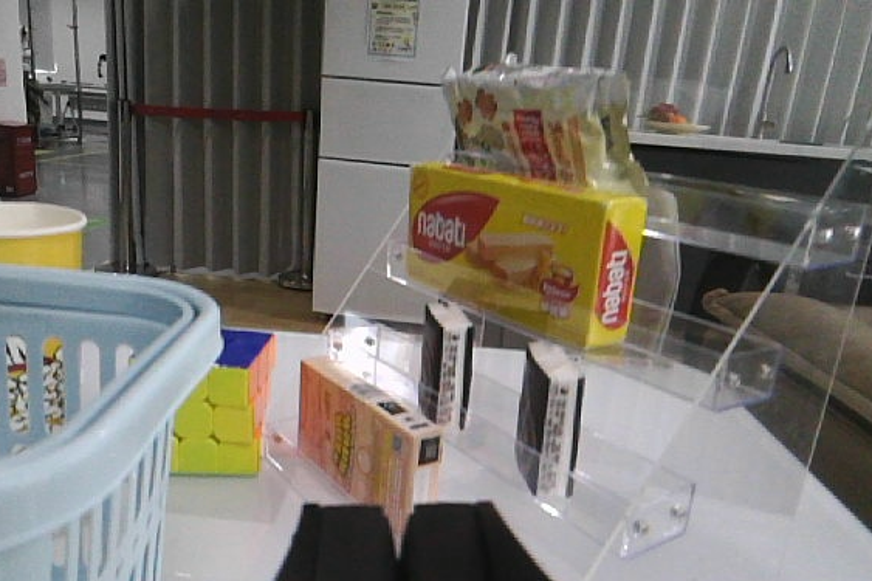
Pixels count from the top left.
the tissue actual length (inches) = 3.2
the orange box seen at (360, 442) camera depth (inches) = 20.9
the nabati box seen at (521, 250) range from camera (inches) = 19.8
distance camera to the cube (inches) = 22.2
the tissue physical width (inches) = 1.4
